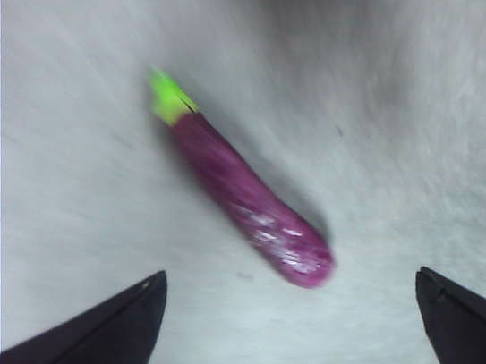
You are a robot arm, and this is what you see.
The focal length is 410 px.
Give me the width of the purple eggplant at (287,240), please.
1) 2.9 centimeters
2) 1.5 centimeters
1
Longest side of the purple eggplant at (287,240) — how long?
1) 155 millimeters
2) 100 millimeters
1
